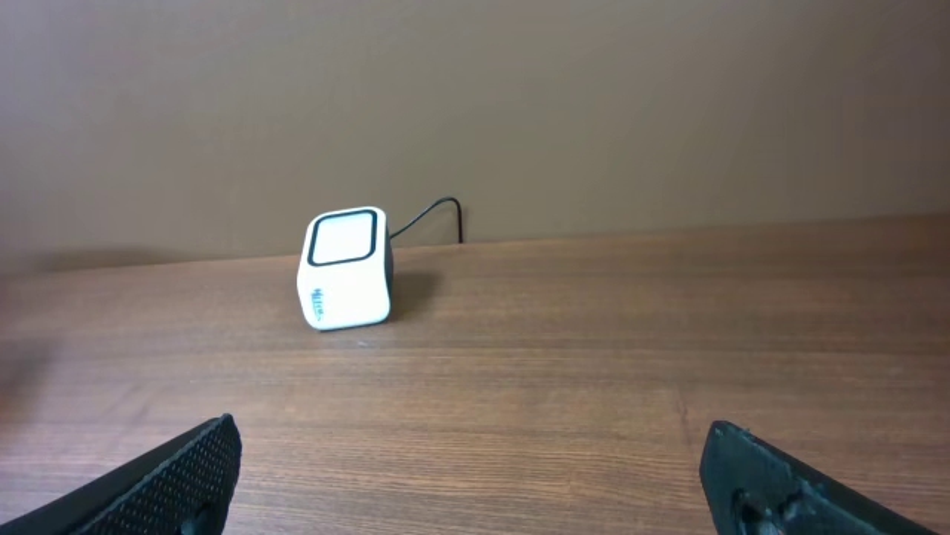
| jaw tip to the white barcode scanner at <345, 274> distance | 15.7 inches |
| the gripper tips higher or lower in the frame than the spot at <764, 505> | higher |
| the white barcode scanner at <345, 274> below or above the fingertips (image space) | above |
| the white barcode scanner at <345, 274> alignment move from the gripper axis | left: 4.9 inches; down: 5.2 inches |
